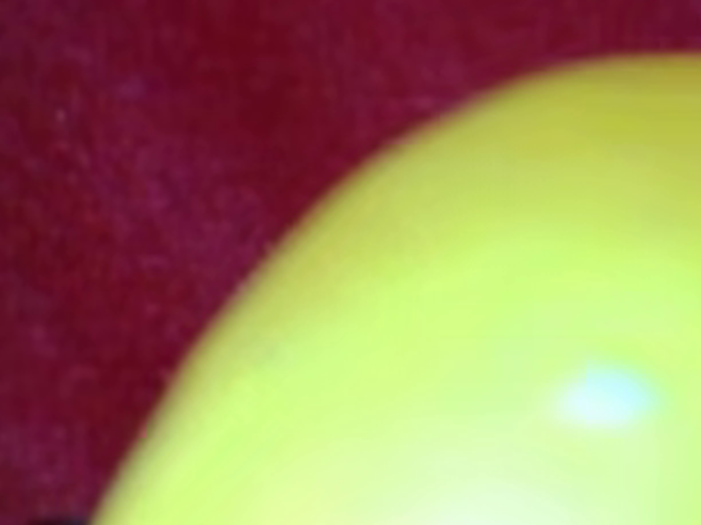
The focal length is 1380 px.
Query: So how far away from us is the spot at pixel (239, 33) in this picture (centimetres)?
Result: About 12.5 centimetres
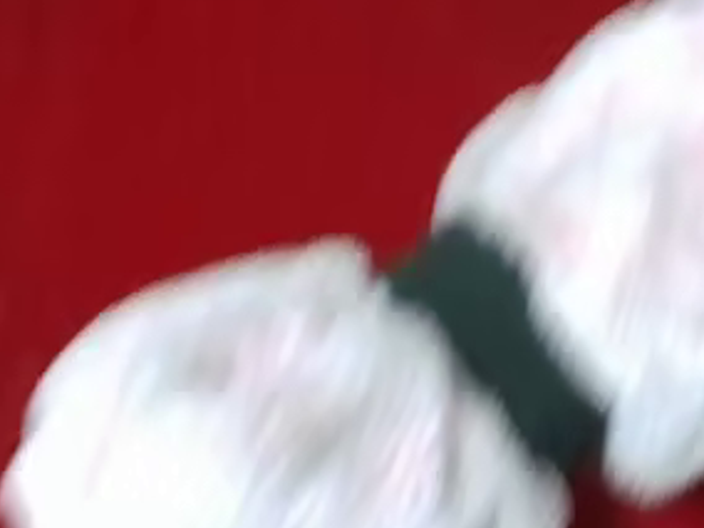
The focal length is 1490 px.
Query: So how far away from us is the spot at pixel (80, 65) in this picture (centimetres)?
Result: About 34.0 centimetres
